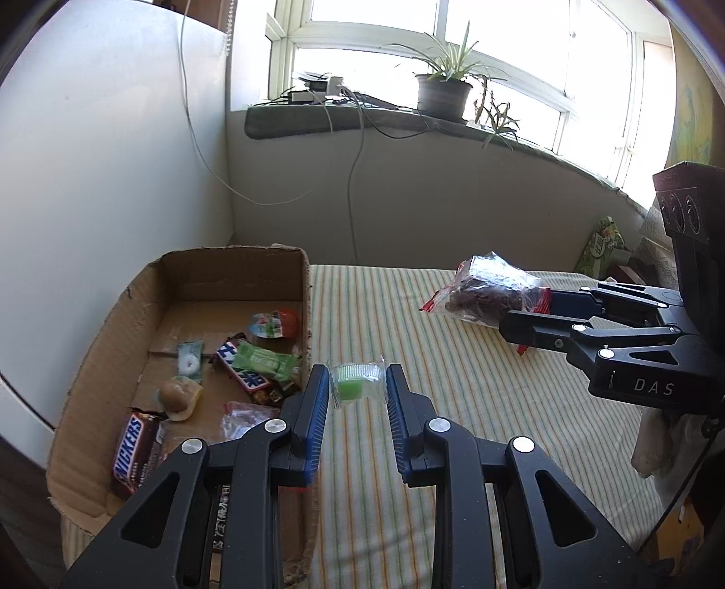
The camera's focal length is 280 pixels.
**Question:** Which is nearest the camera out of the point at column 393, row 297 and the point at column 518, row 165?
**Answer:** the point at column 393, row 297

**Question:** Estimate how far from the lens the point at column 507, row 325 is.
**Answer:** 140 millimeters

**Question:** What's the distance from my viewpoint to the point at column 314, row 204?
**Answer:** 633 millimeters

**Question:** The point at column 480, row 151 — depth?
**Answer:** 569 millimeters

